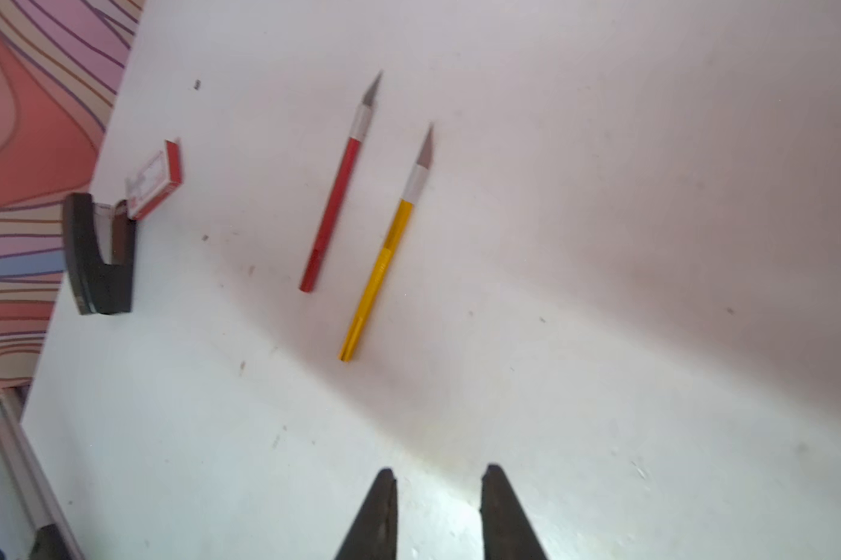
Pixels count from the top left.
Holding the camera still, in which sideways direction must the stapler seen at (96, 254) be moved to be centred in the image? Right
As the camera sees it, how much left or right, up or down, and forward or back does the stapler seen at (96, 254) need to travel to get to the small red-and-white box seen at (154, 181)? Right by 1.8 inches, then up by 2.4 inches, then forward by 0.2 inches
